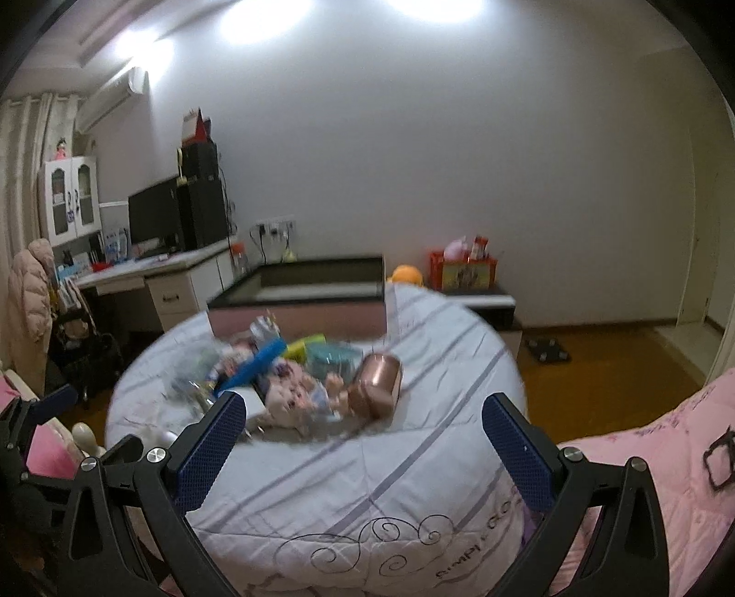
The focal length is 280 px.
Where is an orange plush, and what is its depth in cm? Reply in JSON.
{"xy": [407, 274], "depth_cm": 127.7}
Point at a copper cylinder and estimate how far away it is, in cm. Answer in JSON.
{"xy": [373, 392], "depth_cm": 24.2}
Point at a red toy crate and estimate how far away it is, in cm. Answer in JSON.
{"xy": [465, 274], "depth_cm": 131.9}
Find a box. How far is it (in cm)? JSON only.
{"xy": [335, 299], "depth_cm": 38.1}
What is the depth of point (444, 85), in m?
1.10
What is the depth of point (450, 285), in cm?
134.5
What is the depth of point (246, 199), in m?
1.44
